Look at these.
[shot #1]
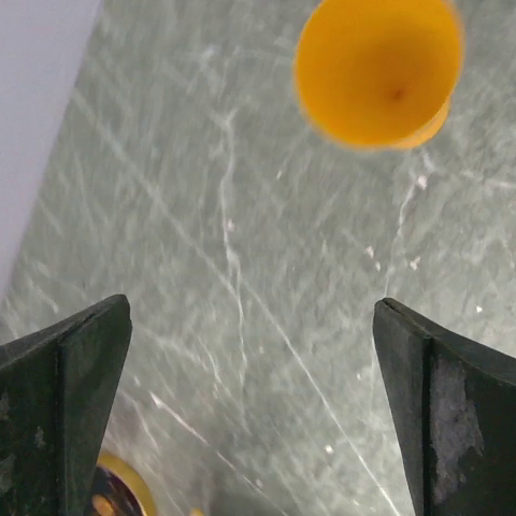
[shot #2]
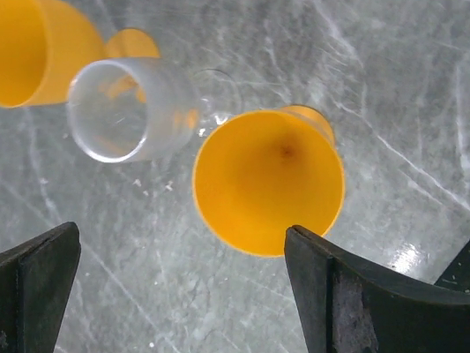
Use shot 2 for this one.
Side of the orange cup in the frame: left.
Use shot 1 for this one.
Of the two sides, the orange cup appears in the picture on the right.
